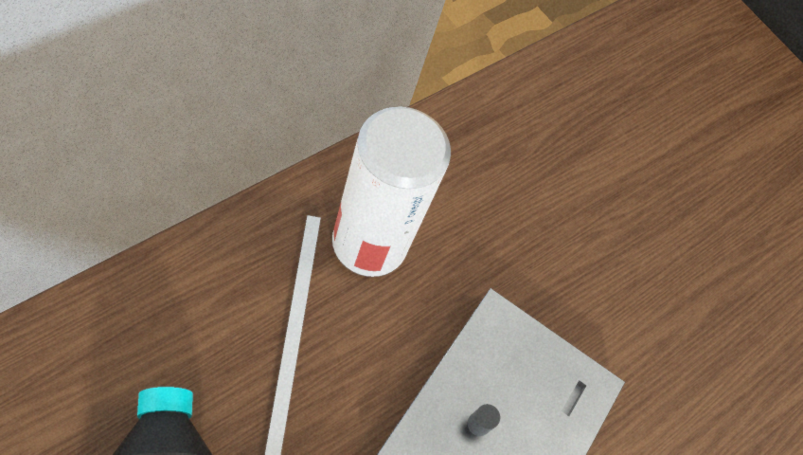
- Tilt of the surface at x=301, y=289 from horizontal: 0 degrees
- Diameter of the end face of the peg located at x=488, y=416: 15mm
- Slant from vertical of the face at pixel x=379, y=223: 0 degrees
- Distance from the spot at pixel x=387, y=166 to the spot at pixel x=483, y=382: 164mm
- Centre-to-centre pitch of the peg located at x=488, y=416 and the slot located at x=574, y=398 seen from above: 67mm
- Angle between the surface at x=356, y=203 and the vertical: 0 degrees
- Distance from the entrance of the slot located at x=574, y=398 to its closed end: 7mm
